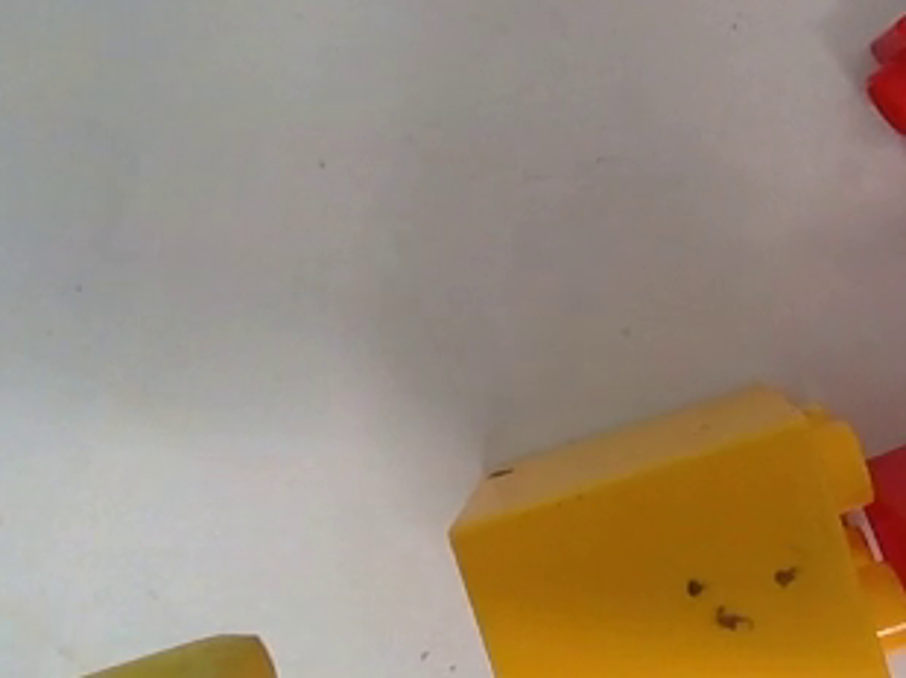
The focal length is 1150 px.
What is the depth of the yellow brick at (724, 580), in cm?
11.5
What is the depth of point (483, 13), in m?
0.146
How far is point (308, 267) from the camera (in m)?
0.147
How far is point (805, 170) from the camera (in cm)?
14.6
